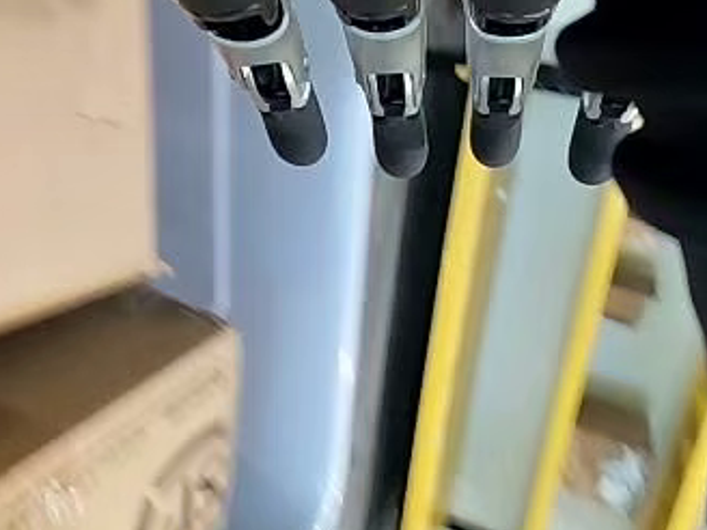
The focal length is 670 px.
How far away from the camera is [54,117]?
241mm

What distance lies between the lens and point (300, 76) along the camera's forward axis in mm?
151

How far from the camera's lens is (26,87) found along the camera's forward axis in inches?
8.99

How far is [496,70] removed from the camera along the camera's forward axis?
15.5cm
